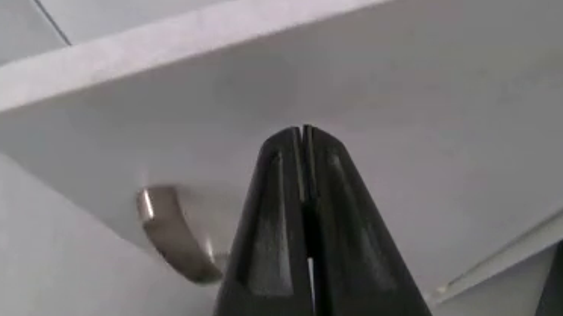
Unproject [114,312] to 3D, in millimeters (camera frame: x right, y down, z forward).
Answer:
(-330, 304, 958)

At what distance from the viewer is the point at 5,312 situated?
98.7 centimetres

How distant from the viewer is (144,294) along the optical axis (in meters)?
0.96

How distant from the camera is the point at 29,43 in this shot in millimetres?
1189

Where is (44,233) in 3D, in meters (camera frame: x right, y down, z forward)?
(-0.502, 0.160, 1.027)

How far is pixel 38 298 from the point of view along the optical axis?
3.236 ft

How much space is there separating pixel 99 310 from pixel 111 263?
0.307ft

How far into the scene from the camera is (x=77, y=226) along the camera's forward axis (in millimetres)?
1021

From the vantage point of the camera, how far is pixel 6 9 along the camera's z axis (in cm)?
122.8

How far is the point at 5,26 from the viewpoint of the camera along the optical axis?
3.981 feet

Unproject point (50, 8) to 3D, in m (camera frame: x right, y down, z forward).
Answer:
(-0.274, -0.178, 0.581)

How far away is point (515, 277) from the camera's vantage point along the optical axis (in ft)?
2.97

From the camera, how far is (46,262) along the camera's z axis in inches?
39.70

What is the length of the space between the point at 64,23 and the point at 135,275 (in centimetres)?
54.7
